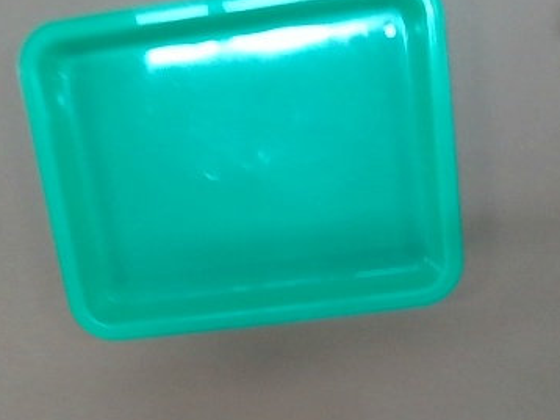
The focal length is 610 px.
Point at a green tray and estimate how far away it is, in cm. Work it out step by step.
Position in the image: (240, 154)
Endpoints: (43, 185), (454, 131)
Span in the image = √((454 - 43)² + (185 - 131)²) = 415 px
Real span ≈ 33.0 cm
Depth = focal length · real span / span in the image = 610 · 33.0 / 415 = 48.5 cm
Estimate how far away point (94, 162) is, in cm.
51.5
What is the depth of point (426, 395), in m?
0.55
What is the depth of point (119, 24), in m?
0.47
